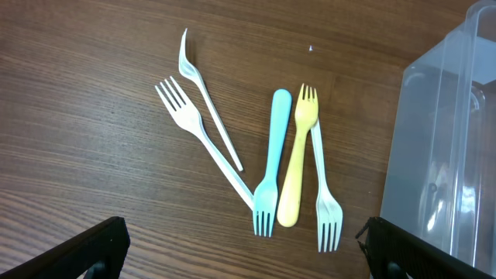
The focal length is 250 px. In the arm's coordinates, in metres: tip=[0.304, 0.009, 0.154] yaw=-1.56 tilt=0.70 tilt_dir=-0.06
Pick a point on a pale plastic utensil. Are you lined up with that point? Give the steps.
Pale plastic utensil: pixel (266, 191)
Where the gripper would land, going straight down: (237, 211)
Gap right in the picture ≈ 0.029 m
Gap up in the picture ≈ 0.022 m
Picture right, in the arm's axes = (cos(yaw), sin(yaw)) = (cos(-1.56), sin(-1.56)) = (0.011, -1.000)
Picture up, in the arm's axes = (-sin(yaw), cos(yaw)) = (1.000, 0.011)
Move = gap right × picture right + gap up × picture up = 0.029 × (0.011, -1.000) + 0.022 × (1.000, 0.011) = (0.022, -0.029) m
Goal = tip + move = (0.304, 0.009) + (0.022, -0.029) = (0.326, -0.020) m
Distance to move = √(0.022² + (-0.029)²) = 0.036 m
Lined up (within 0.02 m)? 0.036 ≥ 0.02, so no
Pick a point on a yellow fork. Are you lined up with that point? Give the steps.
Yellow fork: pixel (307, 105)
Where the gripper would land, going straight down: (237, 211)
Gap right in the picture ≈ 0.076 m
Gap up in the picture ≈ 0.116 m
Picture right, in the arm's axes = (cos(yaw), sin(yaw)) = (cos(-1.56), sin(-1.56)) = (0.011, -1.000)
Picture up, in the arm's axes = (-sin(yaw), cos(yaw)) = (1.000, 0.011)
Move = gap right × picture right + gap up × picture up = 0.076 × (0.011, -1.000) + 0.116 × (1.000, 0.011) = (0.117, -0.075) m
Goal = tip + move = (0.304, 0.009) + (0.117, -0.075) = (0.421, -0.066) m
Distance to move = √(0.117² + (-0.075)²) = 0.139 m
Lined up (within 0.02 m)? 0.139 ≥ 0.02, so no
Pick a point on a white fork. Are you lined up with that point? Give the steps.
White fork: pixel (329, 211)
Where the gripper would land, going straight down: (237, 211)
Gap right in the picture ≈ 0.096 m
Gap up in the picture ≈ 0.001 m
Picture right, in the arm's axes = (cos(yaw), sin(yaw)) = (cos(-1.56), sin(-1.56)) = (0.011, -1.000)
Picture up, in the arm's axes = (-sin(yaw), cos(yaw)) = (1.000, 0.011)
Move = gap right × picture right + gap up × picture up = 0.096 × (0.011, -1.000) + 0.001 × (1.000, 0.011) = (0.002, -0.096) m
Goal = tip + move = (0.304, 0.009) + (0.002, -0.096) = (0.306, -0.087) m
Distance to move = √(0.002² + (-0.096)²) = 0.096 m
Lined up (within 0.02 m)? 0.096 ≥ 0.02, so no
